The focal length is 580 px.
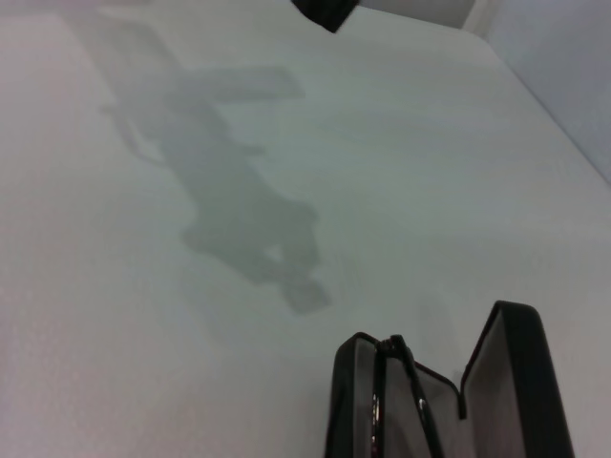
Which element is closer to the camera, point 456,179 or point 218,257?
point 218,257

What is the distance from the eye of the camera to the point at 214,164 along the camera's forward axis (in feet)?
1.230

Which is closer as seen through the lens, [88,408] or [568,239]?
[88,408]

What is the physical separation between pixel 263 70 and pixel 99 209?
215 mm

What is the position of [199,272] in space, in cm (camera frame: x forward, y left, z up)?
(30.8, 6.0, -2.2)

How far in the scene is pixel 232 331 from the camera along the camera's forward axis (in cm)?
28.8

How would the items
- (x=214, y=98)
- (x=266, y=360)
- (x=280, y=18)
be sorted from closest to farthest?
(x=266, y=360) → (x=214, y=98) → (x=280, y=18)

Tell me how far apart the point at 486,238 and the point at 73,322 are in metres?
0.275

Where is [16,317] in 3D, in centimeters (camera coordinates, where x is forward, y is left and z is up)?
(25.8, 13.0, -3.8)

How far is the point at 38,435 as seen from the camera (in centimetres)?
22.6

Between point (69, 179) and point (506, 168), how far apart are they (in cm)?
34.0

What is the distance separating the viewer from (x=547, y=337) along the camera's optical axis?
0.354 m

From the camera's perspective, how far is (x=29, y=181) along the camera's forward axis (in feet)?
1.033

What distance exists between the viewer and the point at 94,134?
1.175 feet

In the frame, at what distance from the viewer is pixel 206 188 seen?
1.169ft

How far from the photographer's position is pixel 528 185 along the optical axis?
1.562 feet

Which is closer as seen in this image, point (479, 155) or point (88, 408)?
point (88, 408)

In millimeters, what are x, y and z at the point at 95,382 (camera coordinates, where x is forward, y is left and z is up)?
(248, 92, -64)

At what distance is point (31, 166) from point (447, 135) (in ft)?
1.071

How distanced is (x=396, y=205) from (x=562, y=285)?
12.3 cm

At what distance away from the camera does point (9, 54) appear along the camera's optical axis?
1.262 ft

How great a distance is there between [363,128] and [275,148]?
0.298ft

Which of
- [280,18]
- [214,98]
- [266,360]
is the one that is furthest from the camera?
[280,18]
